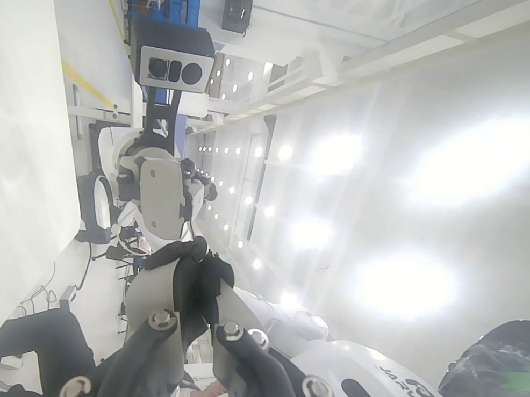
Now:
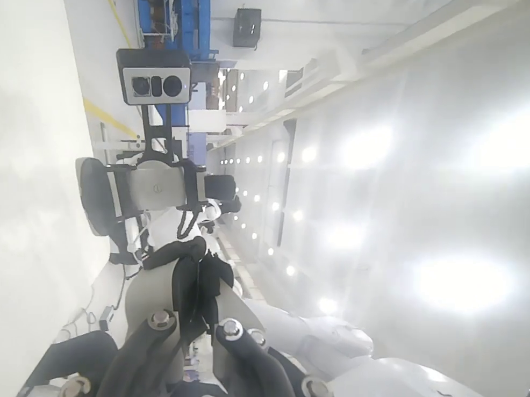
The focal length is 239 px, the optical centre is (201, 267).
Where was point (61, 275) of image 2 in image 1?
[25, 241]
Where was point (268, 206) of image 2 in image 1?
[242, 199]
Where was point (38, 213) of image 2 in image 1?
[3, 169]
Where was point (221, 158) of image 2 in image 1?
[200, 145]
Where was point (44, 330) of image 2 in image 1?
[4, 298]
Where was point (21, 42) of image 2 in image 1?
out of view
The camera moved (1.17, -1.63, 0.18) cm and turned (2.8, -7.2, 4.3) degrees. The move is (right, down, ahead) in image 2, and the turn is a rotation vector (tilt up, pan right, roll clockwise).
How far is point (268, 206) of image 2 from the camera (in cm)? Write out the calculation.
Same point in image 1: (242, 199)
Lens distortion: small
Corrected for the turn = (242, 199) rotated by (-2.8, 7.2, -4.3) degrees = (268, 206)
Parallax in x = 268 - 268 = 0 px, too small to triangulate
Depth by eye ~ 631.3 cm
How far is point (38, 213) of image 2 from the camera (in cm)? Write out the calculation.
Same point in image 1: (3, 169)
Lens distortion: small
Corrected for the turn = (3, 169) rotated by (-2.8, 7.2, -4.3) degrees = (46, 203)
Parallax in y = 203 - 213 = -10 px
Pixels from centre = 203 - 267 = -64 px
Depth = (focal length * move down - pixels from centre * move ahead) / parallax = (239 * (-1.63) - (-64) * 0.18) / (-10) = (-389.57 - (-11.52)) / (-10) = -378.05 / (-10) = 37.8 cm
